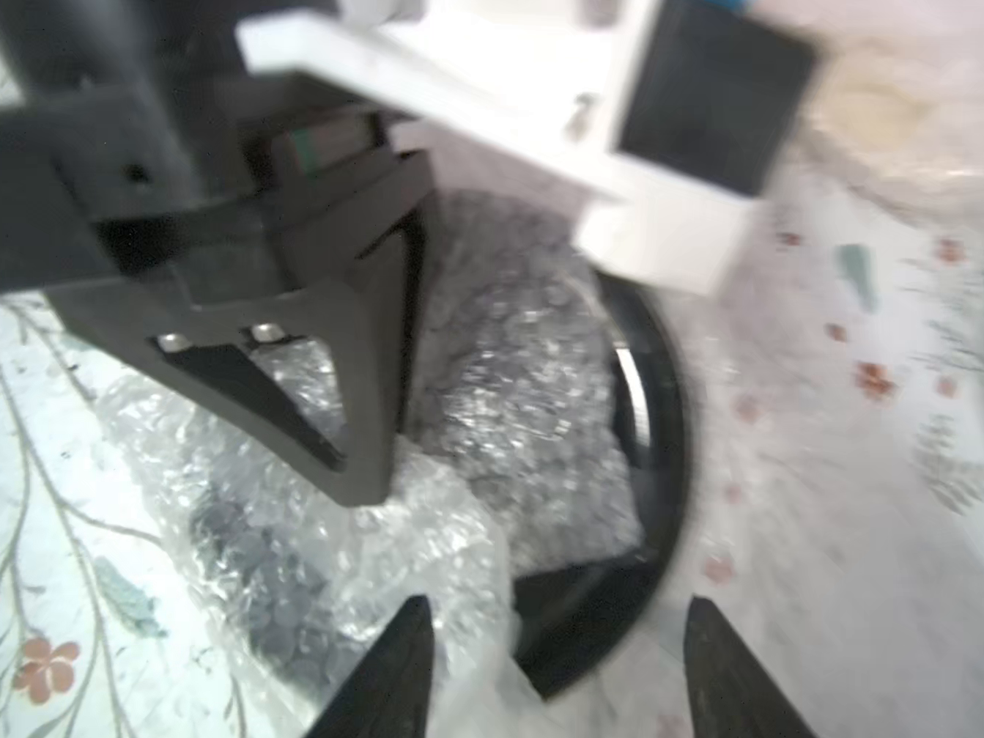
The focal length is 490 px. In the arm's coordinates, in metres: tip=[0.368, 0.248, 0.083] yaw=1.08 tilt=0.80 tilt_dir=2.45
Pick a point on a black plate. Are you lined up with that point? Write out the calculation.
Black plate: at (582, 606)
Where the gripper would land if lowered straight down: (516, 583)
Error right in the image: about 0.023 m
Error up in the image: about -0.006 m
Image right, in the arm's axes = (cos(yaw), sin(yaw)) = (cos(1.08), sin(1.08)) = (0.471, 0.882)
Image up, in the arm's axes = (-sin(yaw), cos(yaw)) = (-0.882, 0.471)
Move = error right * image right + error up * image up = 0.023 * (0.471, 0.882) + (-0.006) * (-0.882, 0.471) = (0.016, 0.017) m
New position = tip + move = (0.368, 0.248) + (0.016, 0.017) = (0.384, 0.265) m
Length of the move = sqrt(0.016^2 + 0.017^2) = 0.023 m
Lined up (within 0.02 m)? 0.023 >= 0.02, so no
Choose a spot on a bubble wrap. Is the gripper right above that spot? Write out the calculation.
Bubble wrap: at (513, 380)
Where the gripper would land if lowered straight down: (516, 583)
Error right in the image: about -0.003 m
Error up in the image: about 0.064 m
Image right, in the arm's axes = (cos(yaw), sin(yaw)) = (cos(1.08), sin(1.08)) = (0.471, 0.882)
Image up, in the arm's axes = (-sin(yaw), cos(yaw)) = (-0.882, 0.471)
Move = error right * image right + error up * image up = -0.003 * (0.471, 0.882) + 0.064 * (-0.882, 0.471) = (-0.058, 0.027) m
New position = tip + move = (0.368, 0.248) + (-0.058, 0.027) = (0.310, 0.275) m
Length of the move = sqrt((-0.058)^2 + 0.027^2) = 0.064 m
Lined up (within 0.02 m)? 0.064 >= 0.02, so no
